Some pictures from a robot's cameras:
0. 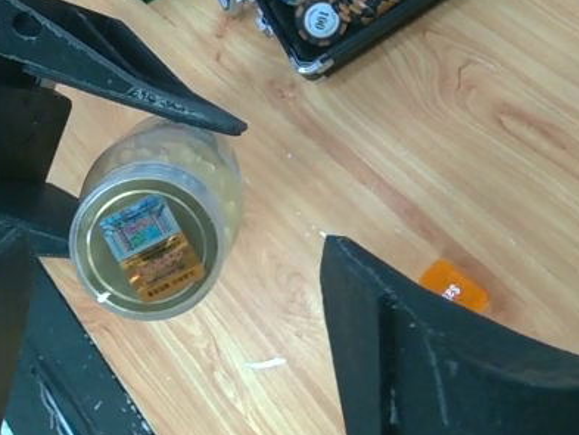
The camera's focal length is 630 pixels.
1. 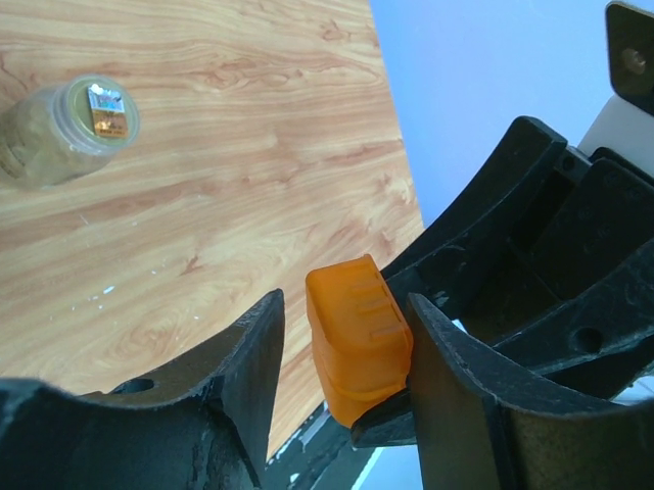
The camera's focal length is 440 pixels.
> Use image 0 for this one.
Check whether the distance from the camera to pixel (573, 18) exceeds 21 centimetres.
Yes
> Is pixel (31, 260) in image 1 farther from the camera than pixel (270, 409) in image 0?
No
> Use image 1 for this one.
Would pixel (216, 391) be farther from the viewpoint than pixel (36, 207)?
No
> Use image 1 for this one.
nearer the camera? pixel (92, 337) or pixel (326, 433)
Pixel (92, 337)
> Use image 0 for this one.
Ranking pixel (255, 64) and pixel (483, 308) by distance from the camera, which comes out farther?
Pixel (255, 64)
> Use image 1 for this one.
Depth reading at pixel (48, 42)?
Roughly 31.1 centimetres
